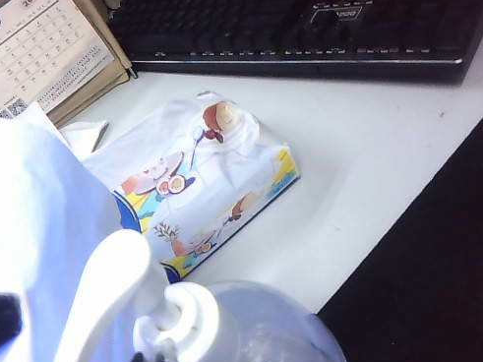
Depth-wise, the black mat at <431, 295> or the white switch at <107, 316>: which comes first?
The white switch.
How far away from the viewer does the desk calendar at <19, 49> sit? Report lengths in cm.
~48.7 centimeters.
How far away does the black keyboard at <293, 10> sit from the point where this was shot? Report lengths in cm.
~39.8 centimeters.
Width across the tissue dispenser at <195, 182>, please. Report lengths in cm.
~10.4 centimeters.
